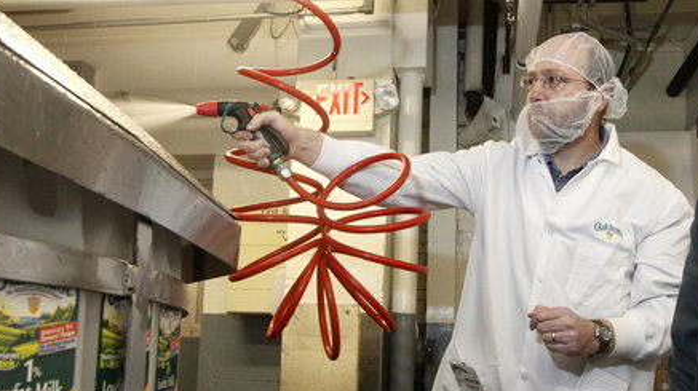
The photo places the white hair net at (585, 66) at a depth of 1.4 m.
